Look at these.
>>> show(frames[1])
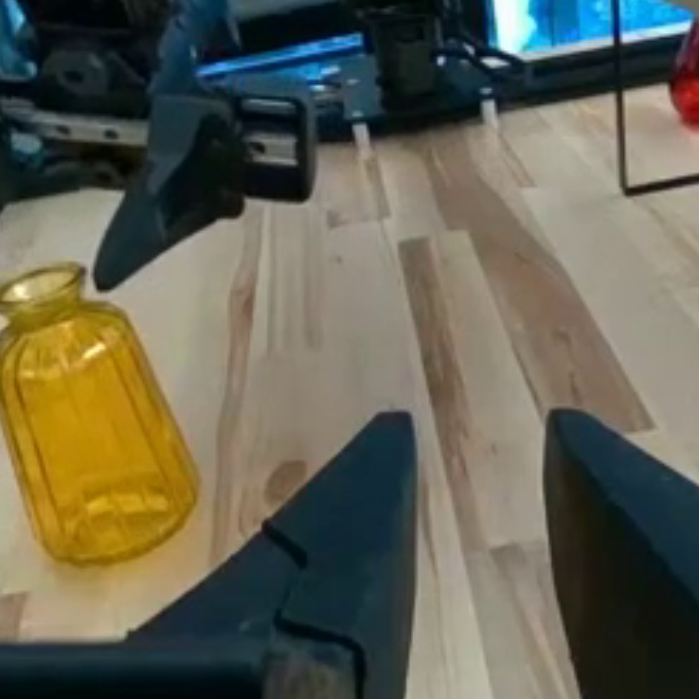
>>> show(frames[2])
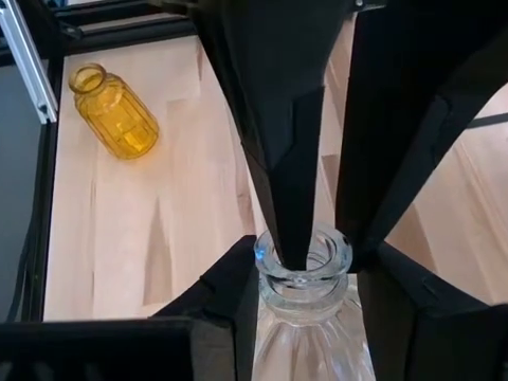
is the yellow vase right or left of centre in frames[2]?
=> Left
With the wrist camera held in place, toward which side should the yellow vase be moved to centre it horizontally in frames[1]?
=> Right
